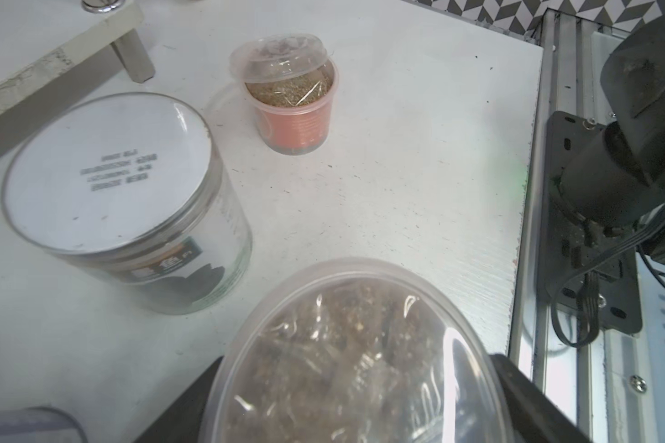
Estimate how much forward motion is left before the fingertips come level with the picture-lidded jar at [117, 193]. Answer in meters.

The picture-lidded jar at [117, 193]: 0.055 meters.

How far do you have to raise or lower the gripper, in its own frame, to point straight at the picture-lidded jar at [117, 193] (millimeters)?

The gripper's vertical error to the picture-lidded jar at [117, 193], expressed in its own frame, is 26 millimeters up.

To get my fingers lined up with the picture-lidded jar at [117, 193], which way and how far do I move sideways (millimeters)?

98 millimeters to the left to line up with the picture-lidded jar at [117, 193].

